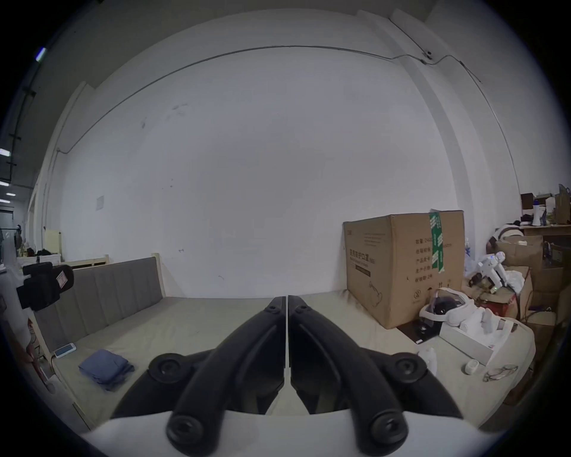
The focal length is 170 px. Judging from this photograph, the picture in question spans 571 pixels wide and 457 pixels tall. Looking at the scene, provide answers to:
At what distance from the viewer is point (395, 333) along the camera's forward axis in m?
0.518

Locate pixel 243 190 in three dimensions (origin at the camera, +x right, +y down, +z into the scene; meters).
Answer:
(-0.310, -0.282, 1.194)

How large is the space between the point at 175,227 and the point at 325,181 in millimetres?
1238

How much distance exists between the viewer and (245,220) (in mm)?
1188

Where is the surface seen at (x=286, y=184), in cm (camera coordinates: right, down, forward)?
(0.8, -32.3, 119.4)

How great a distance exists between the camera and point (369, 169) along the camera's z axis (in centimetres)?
119.4

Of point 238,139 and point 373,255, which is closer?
point 373,255

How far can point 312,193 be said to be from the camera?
3.911 feet

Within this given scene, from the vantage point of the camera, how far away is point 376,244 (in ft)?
2.308

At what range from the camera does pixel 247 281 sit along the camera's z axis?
1.175 metres

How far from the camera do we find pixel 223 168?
1.200 metres

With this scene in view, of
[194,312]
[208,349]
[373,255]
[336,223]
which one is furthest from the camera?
[336,223]

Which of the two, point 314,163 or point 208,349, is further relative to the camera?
point 314,163

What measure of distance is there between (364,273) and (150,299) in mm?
1507

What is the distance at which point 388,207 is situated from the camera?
118.8cm

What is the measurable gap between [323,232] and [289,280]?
0.421 meters

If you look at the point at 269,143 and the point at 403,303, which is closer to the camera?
the point at 403,303

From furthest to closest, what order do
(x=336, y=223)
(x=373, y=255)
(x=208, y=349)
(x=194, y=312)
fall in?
1. (x=336, y=223)
2. (x=194, y=312)
3. (x=373, y=255)
4. (x=208, y=349)

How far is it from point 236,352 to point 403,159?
67.24 inches

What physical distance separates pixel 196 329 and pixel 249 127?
1456 millimetres

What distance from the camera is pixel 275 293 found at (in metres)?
1.171

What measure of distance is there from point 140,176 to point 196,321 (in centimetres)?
145.6

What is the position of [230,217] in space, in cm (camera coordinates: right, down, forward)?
(-40.5, -8.3, 118.9)
